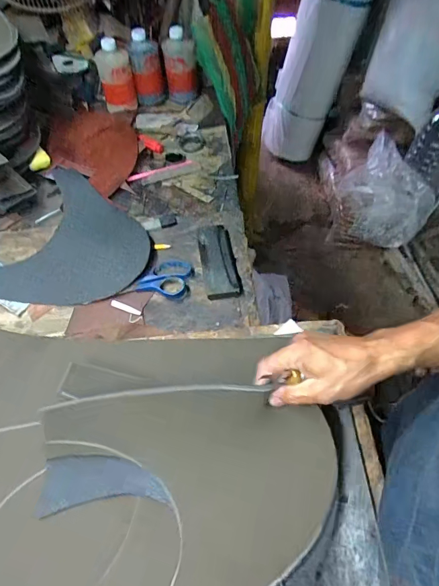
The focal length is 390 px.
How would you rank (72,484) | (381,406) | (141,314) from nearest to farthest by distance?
(72,484), (381,406), (141,314)

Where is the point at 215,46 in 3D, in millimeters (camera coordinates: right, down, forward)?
(-9, -533, 844)

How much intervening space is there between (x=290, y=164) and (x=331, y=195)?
41.0 centimetres

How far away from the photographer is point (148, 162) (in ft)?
2.774

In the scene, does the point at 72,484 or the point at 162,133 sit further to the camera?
the point at 162,133

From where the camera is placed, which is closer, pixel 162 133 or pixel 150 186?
pixel 150 186

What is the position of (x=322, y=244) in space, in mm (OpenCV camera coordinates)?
(484, -228, 1832)

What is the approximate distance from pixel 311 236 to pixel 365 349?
1.537 meters

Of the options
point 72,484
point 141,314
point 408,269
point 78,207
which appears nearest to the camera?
point 72,484

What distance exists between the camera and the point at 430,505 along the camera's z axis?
329mm

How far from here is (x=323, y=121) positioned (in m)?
2.029

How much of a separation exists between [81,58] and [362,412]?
952 mm

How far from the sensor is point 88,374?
468 mm

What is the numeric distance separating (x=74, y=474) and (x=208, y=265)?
13.86 inches

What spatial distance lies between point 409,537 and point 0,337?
524mm

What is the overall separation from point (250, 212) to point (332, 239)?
40.3cm

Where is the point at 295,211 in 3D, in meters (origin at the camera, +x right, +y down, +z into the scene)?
(0.352, -0.381, 1.822)

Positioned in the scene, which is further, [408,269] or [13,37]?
[408,269]

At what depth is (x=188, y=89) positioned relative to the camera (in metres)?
0.929

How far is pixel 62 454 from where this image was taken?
45.3cm

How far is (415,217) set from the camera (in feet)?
4.891

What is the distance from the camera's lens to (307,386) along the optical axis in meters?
0.392

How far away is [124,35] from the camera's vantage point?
3.512 feet
